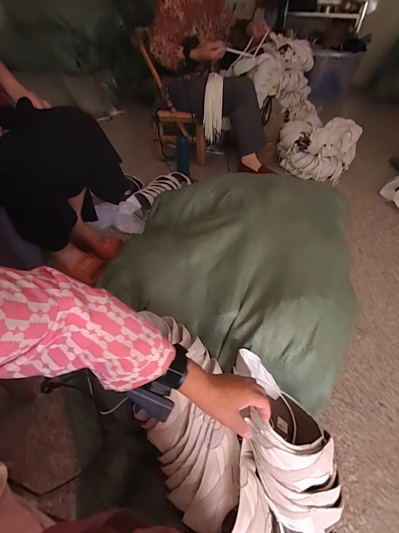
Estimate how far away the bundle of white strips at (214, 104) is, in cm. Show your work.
Edge pixels: (215, 72), (211, 145)
Physical size ≈ 35.2 cm
Size in the image = √((215 − 211)² + (145 − 72)²) = 73 px
Focal length ≈ 280 px
Depth = focal length × physical size ÷ size in the image = 280 × 35.2 ÷ 73 = 135.0 cm
